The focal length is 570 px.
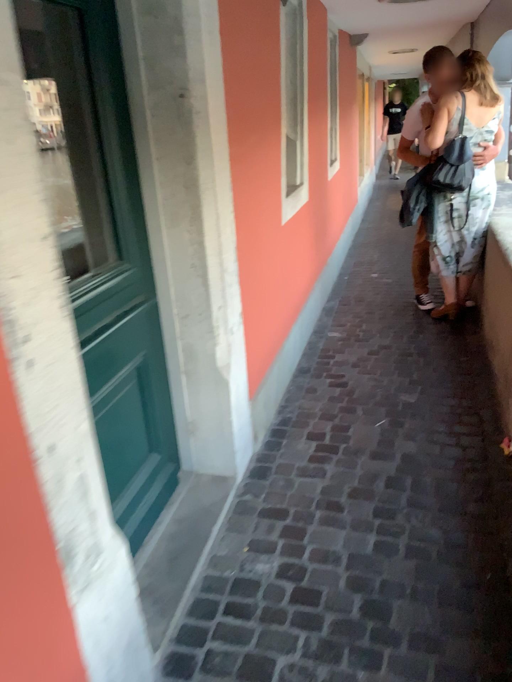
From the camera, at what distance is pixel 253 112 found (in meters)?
2.35

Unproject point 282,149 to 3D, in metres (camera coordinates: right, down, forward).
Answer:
(0.14, -0.94, 2.90)

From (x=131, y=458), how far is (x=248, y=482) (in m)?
0.59

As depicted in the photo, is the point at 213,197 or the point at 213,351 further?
the point at 213,351

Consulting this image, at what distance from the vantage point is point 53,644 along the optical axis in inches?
42.7

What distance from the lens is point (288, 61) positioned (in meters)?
2.96

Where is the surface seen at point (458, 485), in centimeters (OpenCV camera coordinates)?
(78, 58, 219)

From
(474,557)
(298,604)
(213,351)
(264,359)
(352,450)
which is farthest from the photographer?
(264,359)

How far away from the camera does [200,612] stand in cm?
168

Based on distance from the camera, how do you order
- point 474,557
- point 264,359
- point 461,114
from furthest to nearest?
point 461,114
point 264,359
point 474,557

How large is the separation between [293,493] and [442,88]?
268 cm

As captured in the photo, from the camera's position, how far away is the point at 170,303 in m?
2.07

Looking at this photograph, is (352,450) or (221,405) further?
(352,450)

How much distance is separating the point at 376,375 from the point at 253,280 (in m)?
1.09

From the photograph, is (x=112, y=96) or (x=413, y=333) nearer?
(x=112, y=96)

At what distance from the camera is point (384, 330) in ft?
12.4

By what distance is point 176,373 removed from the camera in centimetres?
218

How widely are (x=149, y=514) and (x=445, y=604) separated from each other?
3.26 ft

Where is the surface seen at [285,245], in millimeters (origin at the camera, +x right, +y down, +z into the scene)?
(163, -473, 3051)

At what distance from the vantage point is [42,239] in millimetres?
1025

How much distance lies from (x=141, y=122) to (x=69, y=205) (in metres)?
0.63

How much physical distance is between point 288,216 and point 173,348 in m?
1.32

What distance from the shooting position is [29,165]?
969mm
